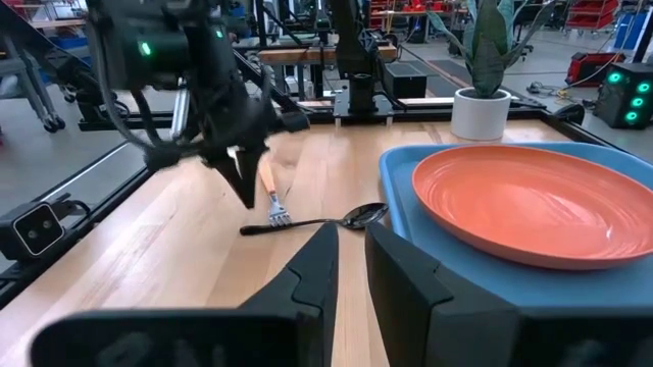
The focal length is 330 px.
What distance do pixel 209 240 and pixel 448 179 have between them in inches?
11.95

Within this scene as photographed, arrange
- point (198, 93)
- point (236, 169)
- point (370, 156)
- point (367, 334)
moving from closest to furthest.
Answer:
point (367, 334) < point (198, 93) < point (236, 169) < point (370, 156)

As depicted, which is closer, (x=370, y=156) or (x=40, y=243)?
(x=40, y=243)

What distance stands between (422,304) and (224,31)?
33.0 centimetres

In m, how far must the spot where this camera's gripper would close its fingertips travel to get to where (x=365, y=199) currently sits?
0.32

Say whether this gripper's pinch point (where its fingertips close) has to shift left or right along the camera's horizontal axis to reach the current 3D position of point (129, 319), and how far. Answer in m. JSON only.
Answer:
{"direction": "left", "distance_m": 0.031}

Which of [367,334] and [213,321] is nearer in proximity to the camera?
[213,321]

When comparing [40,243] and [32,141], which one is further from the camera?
[32,141]

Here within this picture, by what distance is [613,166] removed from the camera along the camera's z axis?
0.45m

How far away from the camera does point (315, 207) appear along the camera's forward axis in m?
0.41

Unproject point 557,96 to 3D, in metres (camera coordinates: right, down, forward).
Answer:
(2.493, -0.928, 3.518)

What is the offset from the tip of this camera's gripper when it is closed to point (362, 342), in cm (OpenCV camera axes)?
(1.8, 10.2, 14.1)

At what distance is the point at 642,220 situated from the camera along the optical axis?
0.33 m

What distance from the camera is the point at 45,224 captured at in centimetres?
33.5

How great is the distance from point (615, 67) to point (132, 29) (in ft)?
13.16

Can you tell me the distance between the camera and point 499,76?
0.56 meters

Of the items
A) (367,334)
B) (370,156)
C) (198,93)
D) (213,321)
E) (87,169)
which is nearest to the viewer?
(213,321)

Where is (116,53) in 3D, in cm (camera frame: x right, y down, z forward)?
(-16.5, -10.3, 26.1)

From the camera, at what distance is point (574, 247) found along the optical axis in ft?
1.05

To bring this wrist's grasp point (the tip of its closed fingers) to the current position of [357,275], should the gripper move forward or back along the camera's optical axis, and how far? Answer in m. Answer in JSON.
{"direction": "forward", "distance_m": 0.200}

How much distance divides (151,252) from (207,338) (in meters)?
0.36

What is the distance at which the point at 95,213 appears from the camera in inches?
15.96

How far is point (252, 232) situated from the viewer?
1.217 ft

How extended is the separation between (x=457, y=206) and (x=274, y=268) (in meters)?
0.22

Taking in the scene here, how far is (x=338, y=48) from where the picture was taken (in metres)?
0.64

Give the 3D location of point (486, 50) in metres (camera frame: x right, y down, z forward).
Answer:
(0.257, -0.212, 0.525)

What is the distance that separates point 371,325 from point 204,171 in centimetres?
36.1
